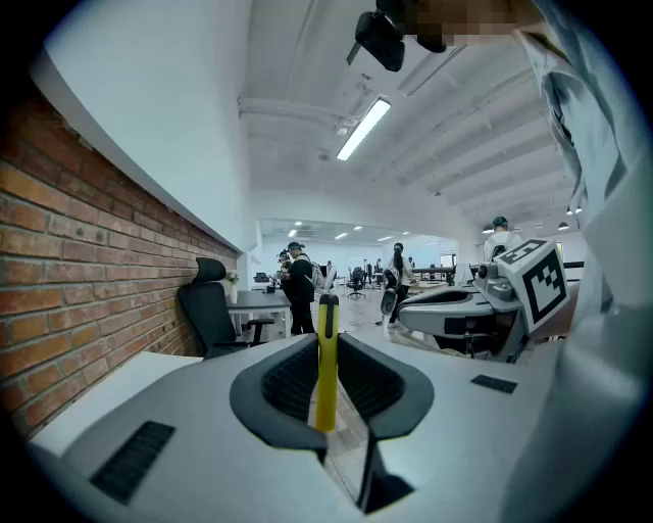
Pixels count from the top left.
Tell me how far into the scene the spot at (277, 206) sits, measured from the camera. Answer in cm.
roughly 310 cm

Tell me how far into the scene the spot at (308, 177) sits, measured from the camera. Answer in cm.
roughly 330 cm

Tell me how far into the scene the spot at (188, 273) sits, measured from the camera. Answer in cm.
roughly 91 cm

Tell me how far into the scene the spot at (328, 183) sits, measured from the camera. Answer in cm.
roughly 346 cm

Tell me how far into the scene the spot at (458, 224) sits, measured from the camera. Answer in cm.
roughly 514 cm

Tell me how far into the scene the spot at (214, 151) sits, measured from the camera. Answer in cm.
roughly 92 cm

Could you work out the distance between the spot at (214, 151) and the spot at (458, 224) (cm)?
roughly 765 cm

